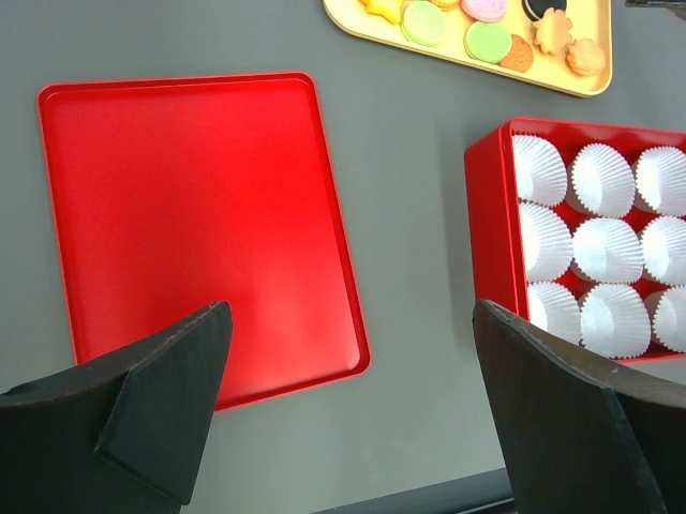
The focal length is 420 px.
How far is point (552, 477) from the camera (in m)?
0.09
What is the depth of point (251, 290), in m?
0.31
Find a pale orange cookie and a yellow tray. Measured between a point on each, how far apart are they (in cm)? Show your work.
Pale orange cookie: pixel (553, 27), depth ≈ 40.8 cm
Yellow tray: pixel (384, 34), depth ≈ 37.4 cm
Gap across the image ≈ 17.2 cm
Depth gap = 40.8 − 37.4 = 3.4 cm
Total distance = √(gap across the image² + depth gap²) = √(17.2² + 3.4²) = 17.5 cm
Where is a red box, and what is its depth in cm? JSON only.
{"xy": [489, 160], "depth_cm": 34.8}
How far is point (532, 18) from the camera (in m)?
0.42
